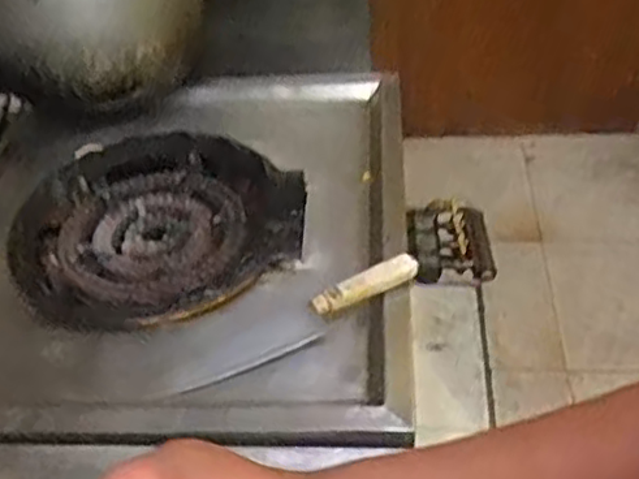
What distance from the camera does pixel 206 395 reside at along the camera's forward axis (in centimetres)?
79.4

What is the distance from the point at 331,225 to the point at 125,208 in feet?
0.893

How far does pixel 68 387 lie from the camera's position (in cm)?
81.6

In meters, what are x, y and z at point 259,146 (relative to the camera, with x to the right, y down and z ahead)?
(-0.091, -0.142, 1.222)

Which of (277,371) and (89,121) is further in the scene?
(89,121)

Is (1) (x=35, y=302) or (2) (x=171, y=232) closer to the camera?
(1) (x=35, y=302)

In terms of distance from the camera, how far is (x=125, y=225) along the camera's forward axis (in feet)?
3.313

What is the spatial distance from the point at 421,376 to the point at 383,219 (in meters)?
0.826

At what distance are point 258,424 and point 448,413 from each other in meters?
1.011

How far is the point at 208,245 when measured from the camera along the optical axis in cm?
98.4

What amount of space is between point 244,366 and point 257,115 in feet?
1.644

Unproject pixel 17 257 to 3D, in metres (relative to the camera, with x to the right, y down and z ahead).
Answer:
(-0.361, 0.021, 0.955)

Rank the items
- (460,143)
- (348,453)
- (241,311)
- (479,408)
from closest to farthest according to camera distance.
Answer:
(348,453) < (241,311) < (479,408) < (460,143)

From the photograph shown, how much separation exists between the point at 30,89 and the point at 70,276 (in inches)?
13.35

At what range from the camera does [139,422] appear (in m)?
0.765

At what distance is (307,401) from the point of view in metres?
0.773

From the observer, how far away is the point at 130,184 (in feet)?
3.492

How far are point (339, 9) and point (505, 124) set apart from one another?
42.91 inches

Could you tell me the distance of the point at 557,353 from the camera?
5.999ft

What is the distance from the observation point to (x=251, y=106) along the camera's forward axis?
3.954 feet

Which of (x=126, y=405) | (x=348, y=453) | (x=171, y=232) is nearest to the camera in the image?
(x=348, y=453)

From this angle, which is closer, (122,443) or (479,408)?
(122,443)

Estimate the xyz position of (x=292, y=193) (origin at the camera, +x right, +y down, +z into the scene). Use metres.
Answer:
(-0.035, -0.059, 1.020)
